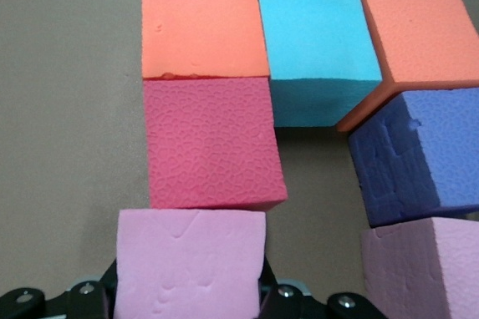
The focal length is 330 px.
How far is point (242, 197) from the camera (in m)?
0.14
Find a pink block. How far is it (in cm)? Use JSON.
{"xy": [190, 265], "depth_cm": 12.2}
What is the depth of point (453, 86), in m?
0.17
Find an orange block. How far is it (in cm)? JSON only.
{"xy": [203, 31], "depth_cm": 16.1}
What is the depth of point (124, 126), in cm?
20.6
